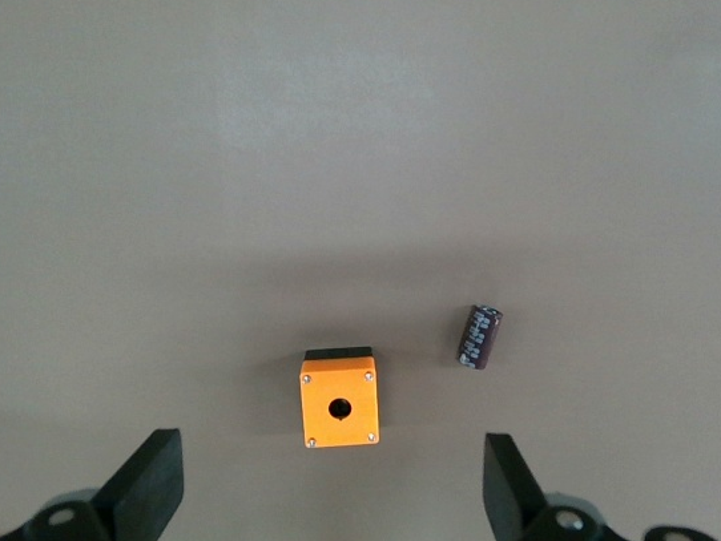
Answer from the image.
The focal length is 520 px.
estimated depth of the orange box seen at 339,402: 509 millimeters
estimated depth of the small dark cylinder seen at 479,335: 524 millimeters
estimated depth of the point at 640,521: 605 millimeters
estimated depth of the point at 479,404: 568 millimeters
